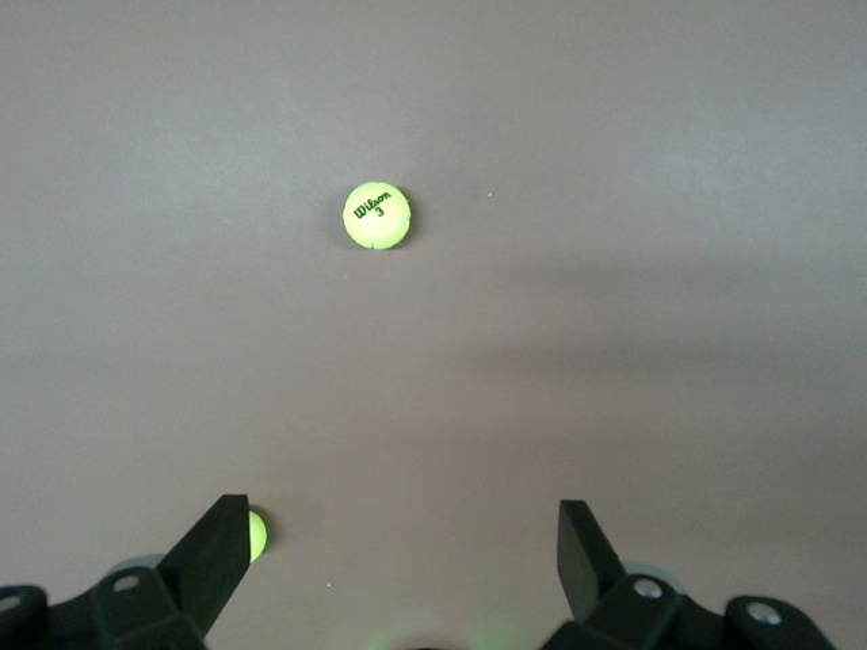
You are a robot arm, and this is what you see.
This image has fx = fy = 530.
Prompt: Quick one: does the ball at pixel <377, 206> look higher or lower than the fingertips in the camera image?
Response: higher

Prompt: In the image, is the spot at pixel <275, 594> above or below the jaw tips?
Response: below

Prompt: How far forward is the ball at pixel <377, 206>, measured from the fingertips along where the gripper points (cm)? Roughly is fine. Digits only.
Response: 37

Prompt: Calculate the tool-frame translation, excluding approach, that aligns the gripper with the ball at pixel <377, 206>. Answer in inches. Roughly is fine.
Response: 2 left, 6 up

